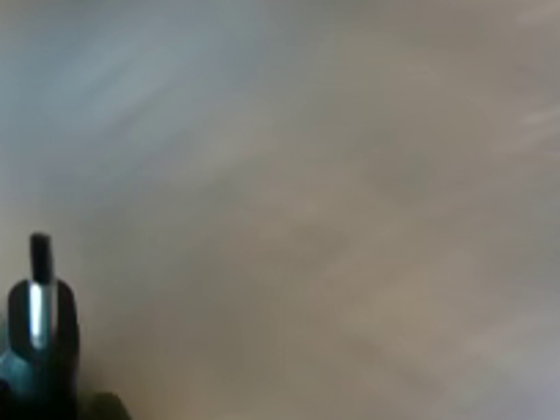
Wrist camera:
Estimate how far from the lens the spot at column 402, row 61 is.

9.9 inches

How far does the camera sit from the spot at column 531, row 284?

9.5 inches

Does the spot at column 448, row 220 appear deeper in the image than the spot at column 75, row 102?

no

